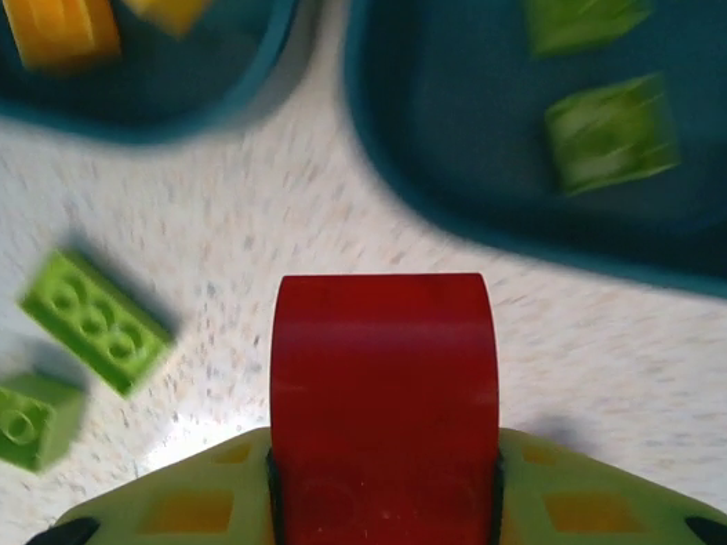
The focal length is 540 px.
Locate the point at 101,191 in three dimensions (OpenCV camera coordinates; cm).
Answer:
(-11.4, -3.6, 23.7)

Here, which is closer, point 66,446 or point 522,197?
point 522,197

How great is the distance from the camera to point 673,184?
7.80 inches

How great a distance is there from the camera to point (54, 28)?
20.4cm

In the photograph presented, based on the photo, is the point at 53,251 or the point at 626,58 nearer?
the point at 626,58

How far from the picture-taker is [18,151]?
0.787 feet

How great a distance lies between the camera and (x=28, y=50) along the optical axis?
20.7 centimetres

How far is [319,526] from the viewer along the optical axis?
67 millimetres

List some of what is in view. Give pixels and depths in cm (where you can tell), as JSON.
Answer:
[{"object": "table", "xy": [282, 226], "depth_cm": 22.7}, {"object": "held red lego", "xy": [385, 363], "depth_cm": 7.3}, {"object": "green-filled teal tray", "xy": [392, 157]}, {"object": "orange-filled teal tray", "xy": [233, 95], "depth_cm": 15.5}]

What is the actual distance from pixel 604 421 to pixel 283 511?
0.620 ft

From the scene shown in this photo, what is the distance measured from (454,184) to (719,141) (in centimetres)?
9.9

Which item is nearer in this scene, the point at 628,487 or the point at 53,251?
the point at 628,487

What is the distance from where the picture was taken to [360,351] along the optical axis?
7.4cm

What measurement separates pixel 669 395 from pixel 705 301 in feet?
0.131

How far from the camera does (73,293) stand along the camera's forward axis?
0.230 metres

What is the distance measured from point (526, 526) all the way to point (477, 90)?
177 millimetres

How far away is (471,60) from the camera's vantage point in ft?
0.670

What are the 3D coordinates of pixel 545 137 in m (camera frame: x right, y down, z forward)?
(0.070, -0.052, 0.204)
